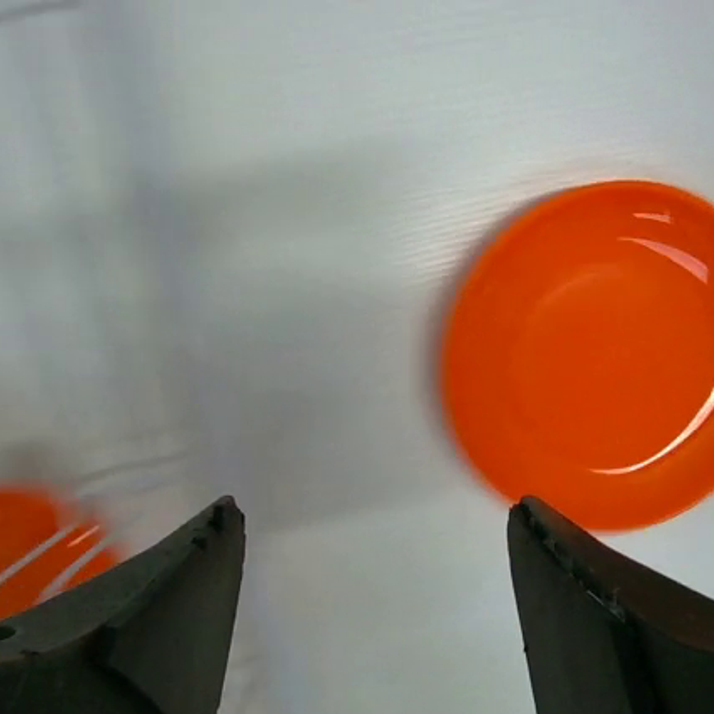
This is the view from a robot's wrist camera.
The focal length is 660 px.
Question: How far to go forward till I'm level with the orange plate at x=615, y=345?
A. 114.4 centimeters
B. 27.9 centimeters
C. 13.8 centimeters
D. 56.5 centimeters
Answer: C. 13.8 centimeters

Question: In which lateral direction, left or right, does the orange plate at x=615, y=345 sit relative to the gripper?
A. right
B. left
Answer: A. right

